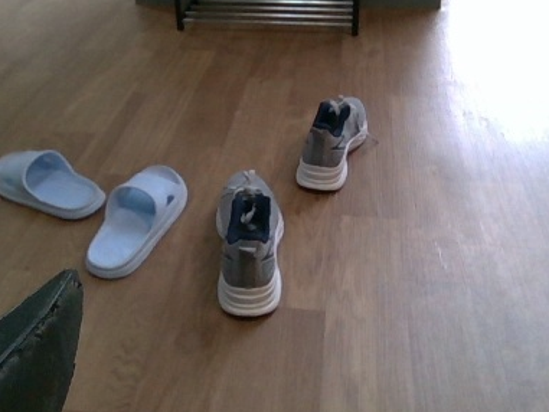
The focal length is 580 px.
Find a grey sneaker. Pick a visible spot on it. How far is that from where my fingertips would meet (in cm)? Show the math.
Where the fingertips would meet: pixel (319, 291), depth ≈ 10.0 cm
Grey sneaker: pixel (339, 126), depth ≈ 97.1 cm
Ahead = object depth − fingertip depth = 97.1 − 10.0 = 87.1 cm
Right of the fingertips ≈ 10.2 cm
Down from the fingertips ≈ -8.4 cm
Straight-line distance = √(ahead² + right² + down²) = √(87.1² + 10.2² + (-8.4)²) = 88.1 cm
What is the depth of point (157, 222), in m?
0.86
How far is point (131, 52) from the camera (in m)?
1.50
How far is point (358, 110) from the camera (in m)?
1.04
